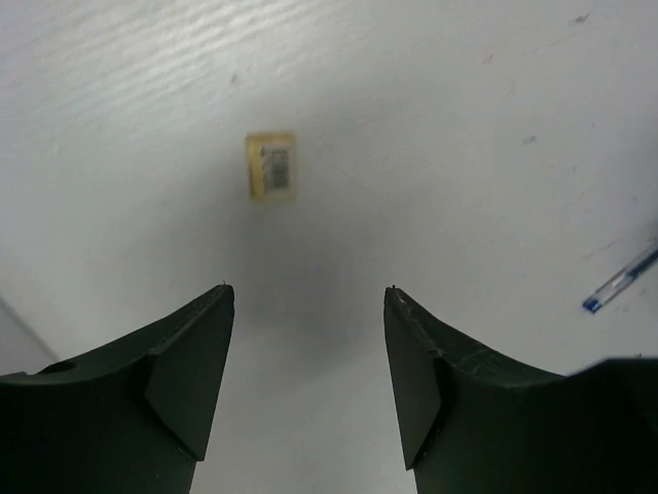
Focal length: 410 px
From the fingertips, the distance to the barcode label located at (x=275, y=156) comes to 8 cm.
